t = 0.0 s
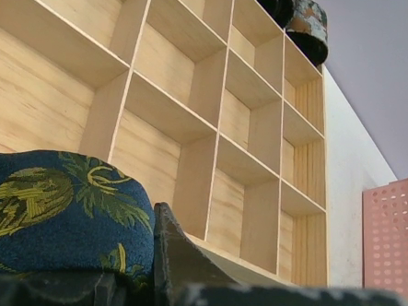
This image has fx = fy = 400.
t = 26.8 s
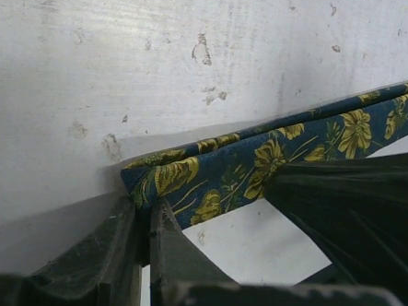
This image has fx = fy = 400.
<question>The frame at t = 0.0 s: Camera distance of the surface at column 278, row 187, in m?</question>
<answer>0.444</answer>
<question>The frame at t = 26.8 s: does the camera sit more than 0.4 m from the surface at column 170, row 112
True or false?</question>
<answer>false</answer>
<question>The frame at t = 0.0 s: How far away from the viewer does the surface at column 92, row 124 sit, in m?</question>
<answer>0.314</answer>
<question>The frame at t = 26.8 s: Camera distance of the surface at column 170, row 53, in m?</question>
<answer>0.162</answer>
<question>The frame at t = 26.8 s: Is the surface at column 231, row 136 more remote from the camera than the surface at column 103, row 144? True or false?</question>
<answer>true</answer>
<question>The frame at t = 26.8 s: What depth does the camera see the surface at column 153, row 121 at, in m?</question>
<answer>0.162</answer>
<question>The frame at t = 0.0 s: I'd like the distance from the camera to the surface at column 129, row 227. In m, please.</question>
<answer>0.091</answer>
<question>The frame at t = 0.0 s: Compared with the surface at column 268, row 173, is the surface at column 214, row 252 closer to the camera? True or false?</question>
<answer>true</answer>
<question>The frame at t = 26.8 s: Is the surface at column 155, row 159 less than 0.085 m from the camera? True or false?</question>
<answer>false</answer>
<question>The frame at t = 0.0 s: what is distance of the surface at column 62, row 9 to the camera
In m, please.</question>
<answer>0.333</answer>
